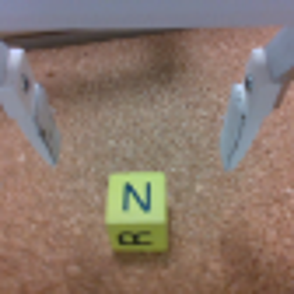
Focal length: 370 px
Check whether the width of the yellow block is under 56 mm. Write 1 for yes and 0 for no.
1

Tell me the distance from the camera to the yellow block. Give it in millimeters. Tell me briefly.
203 mm from the camera.

